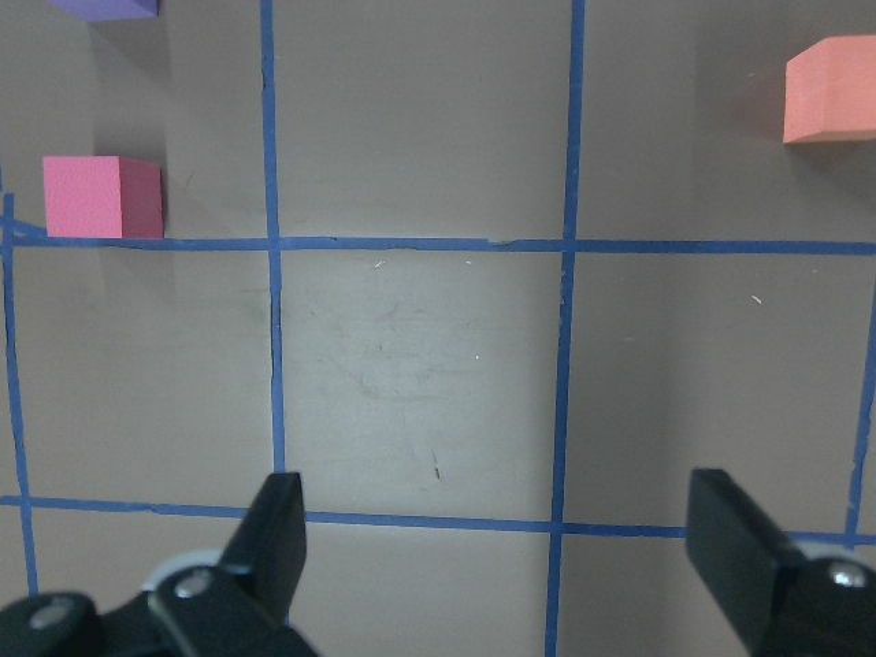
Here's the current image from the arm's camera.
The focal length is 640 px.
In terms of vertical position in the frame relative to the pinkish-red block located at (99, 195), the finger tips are further down.
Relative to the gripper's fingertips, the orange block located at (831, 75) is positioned 9.2 inches right, 5.7 inches up and 11.9 inches forward.
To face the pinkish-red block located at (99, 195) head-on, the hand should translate 11.0 inches left and 2.7 inches up.
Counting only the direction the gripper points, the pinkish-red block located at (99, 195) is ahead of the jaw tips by 12.9 inches.
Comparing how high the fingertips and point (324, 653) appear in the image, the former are higher.
